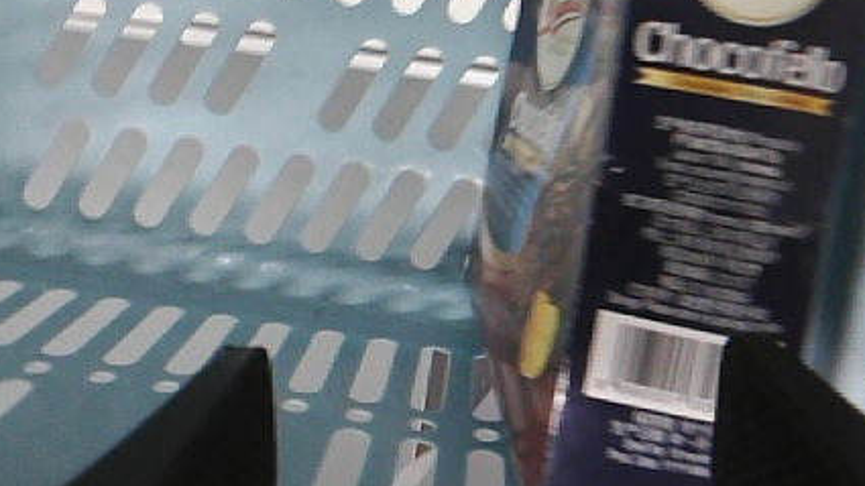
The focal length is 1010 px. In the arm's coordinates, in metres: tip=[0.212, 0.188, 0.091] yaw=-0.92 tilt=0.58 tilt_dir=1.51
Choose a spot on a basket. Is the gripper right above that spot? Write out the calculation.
Basket: at (247, 98)
Going straight down, the gripper lands at: (624, 348)
Gap right in the picture: about -0.152 m
Gap up in the picture: about 0.048 m
Picture right, in the arm's axes = (cos(yaw), sin(yaw)) = (cos(-0.92), sin(-0.92)) = (0.606, -0.796)
Picture up, in the arm's axes = (-sin(yaw), cos(yaw)) = (0.796, 0.606)
Move = gap right * picture right + gap up * picture up = -0.152 * (0.606, -0.796) + 0.048 * (0.796, 0.606) = (-0.054, 0.150) m
New position = tip + move = (0.212, 0.188) + (-0.054, 0.150) = (0.158, 0.338) m
Distance to move = sqrt((-0.054)^2 + 0.150^2) = 0.159 m
Lined up (within 0.02 m)? 0.159 >= 0.02, so no
